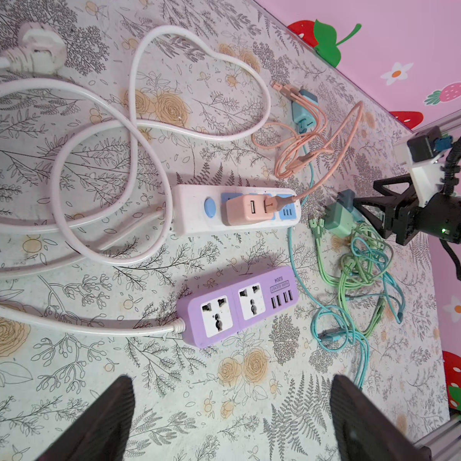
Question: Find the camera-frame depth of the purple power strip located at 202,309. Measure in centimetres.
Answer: 26.8 cm

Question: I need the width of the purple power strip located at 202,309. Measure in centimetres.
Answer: 5.1 cm

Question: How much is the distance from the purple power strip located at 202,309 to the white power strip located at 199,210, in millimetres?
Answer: 99 mm

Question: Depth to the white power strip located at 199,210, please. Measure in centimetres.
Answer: 28.2 cm

